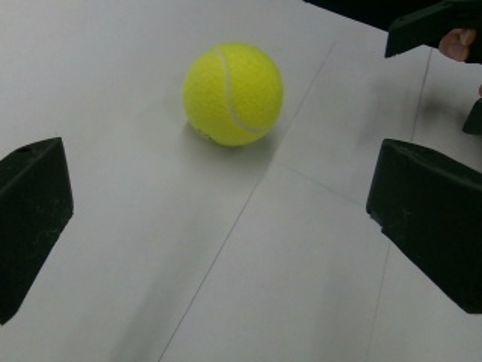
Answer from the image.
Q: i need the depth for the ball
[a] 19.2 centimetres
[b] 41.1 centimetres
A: a
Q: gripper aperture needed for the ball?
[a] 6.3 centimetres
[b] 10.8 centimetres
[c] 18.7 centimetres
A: a
